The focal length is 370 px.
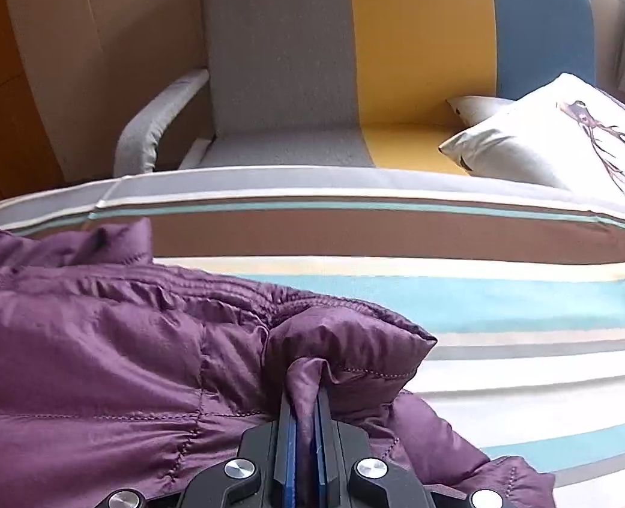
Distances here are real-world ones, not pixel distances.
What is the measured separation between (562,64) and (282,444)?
114.4cm

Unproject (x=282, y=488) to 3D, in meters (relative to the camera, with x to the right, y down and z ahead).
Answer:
(-0.006, 0.050, 0.067)

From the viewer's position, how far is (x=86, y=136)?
1.262 meters

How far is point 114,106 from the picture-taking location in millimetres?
1182

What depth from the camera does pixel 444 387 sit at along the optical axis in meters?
0.157

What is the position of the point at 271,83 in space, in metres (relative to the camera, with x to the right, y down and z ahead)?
(-0.097, -0.421, 0.837)

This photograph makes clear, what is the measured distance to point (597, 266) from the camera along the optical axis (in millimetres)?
216

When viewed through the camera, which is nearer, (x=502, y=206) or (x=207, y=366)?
(x=207, y=366)

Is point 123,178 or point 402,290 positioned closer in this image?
point 402,290

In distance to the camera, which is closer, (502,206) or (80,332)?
(80,332)

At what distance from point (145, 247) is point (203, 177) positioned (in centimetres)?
13.0

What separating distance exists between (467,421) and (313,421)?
89mm

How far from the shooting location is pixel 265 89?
2.769 feet

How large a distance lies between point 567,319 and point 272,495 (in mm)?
202

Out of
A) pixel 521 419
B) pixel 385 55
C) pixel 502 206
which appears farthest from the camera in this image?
pixel 385 55

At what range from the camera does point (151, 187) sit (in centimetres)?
29.6

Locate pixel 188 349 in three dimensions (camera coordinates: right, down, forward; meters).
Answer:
(-0.047, 0.035, 0.130)

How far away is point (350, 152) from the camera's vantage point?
75.7 cm

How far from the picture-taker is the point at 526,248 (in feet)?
0.757

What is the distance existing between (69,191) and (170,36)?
39.17 inches

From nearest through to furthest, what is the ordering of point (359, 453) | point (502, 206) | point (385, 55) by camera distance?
point (359, 453), point (502, 206), point (385, 55)

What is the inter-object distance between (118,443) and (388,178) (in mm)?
264

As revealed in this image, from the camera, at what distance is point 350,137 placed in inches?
32.15
